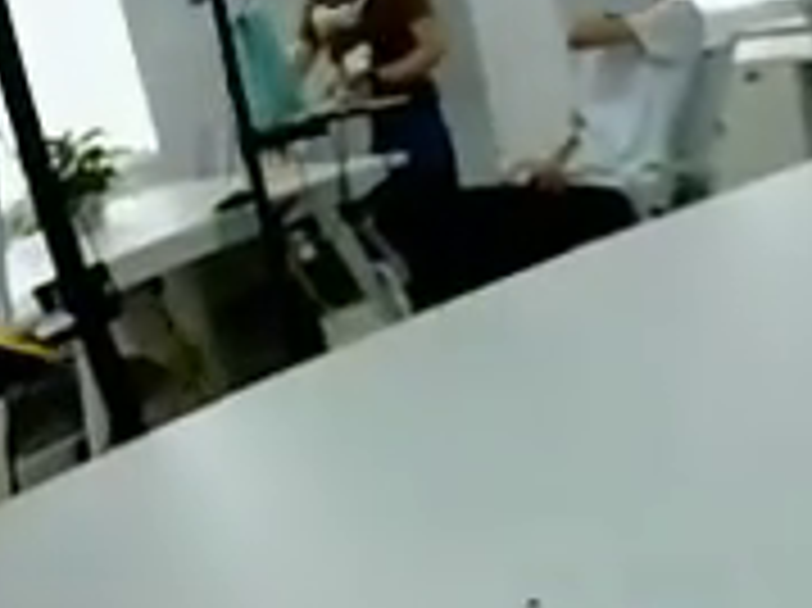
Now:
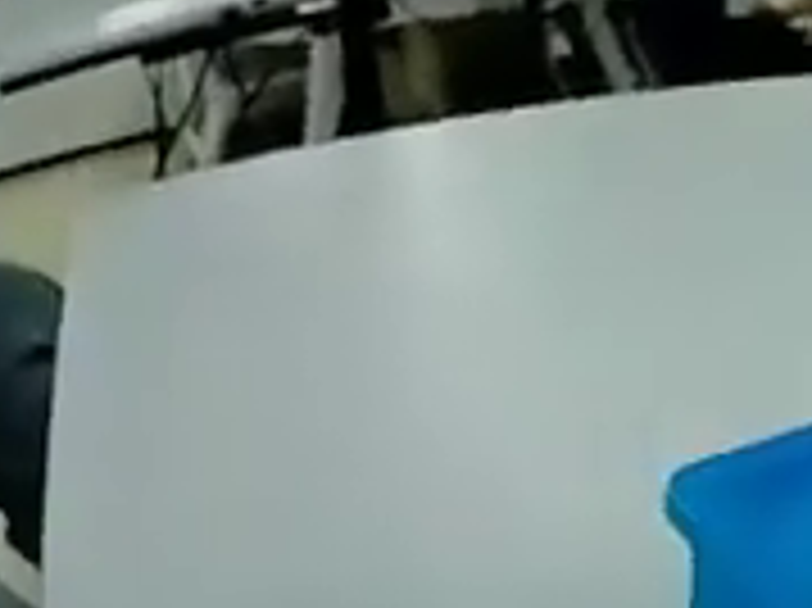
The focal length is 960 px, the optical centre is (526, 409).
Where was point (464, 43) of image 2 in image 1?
[217, 273]
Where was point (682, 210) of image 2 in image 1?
[397, 475]
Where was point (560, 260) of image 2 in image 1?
[290, 561]
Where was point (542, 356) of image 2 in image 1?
out of view
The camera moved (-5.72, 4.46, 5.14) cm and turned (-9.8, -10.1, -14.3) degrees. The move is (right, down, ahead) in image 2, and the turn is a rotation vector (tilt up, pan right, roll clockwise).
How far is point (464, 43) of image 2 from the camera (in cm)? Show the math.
In image 1: (217, 273)
Lens distortion: too large to triangulate
Estimated depth ≈ 260.7 cm
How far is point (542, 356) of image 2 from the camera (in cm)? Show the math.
In image 1: out of view, so can't triangulate
Estimated depth ≈ 37.4 cm
